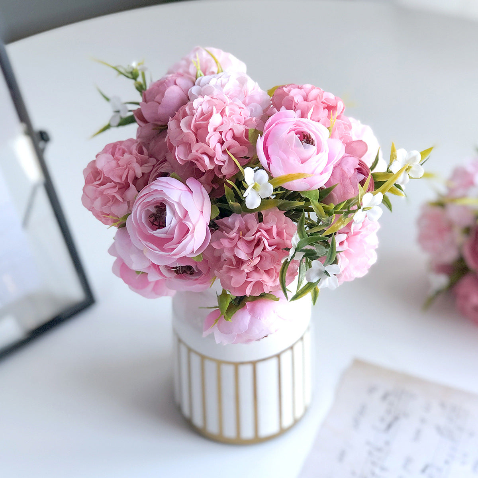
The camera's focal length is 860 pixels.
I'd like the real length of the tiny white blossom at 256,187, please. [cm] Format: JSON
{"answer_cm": 2.3}
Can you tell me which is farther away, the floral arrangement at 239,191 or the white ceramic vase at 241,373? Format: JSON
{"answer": "white ceramic vase"}
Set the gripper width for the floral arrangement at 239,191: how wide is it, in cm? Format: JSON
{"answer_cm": 19.4}
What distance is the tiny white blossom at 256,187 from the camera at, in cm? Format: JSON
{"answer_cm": 51.3}
